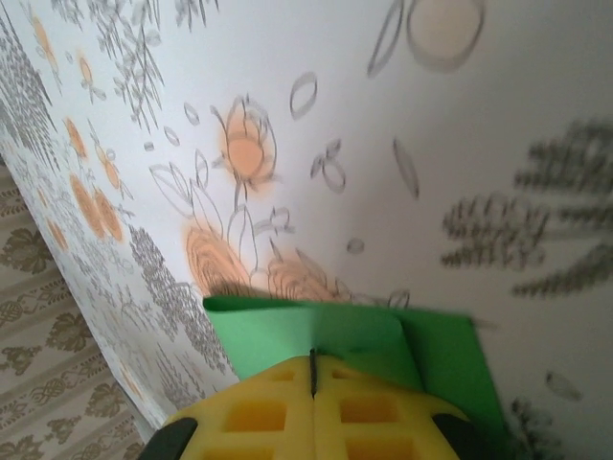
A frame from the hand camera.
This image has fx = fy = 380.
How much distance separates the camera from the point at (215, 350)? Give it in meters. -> ~0.152 m.
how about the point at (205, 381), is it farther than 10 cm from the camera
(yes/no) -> Yes.
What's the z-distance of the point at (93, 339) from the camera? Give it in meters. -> ~0.601 m.
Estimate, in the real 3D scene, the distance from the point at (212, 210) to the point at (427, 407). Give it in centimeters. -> ~7.1 cm.
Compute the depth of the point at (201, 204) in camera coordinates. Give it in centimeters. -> ~10.6 cm.
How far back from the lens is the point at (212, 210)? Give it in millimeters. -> ~103 mm.
